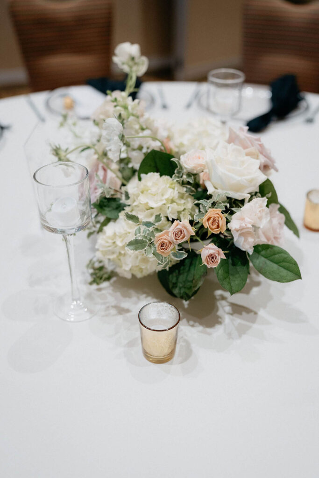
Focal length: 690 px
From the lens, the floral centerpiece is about 1.011 m away.
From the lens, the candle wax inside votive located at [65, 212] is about 0.954 m away.
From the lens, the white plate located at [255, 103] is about 1.653 m away.
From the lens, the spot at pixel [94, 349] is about 0.981 m away.
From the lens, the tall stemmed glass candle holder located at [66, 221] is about 0.958 m away.
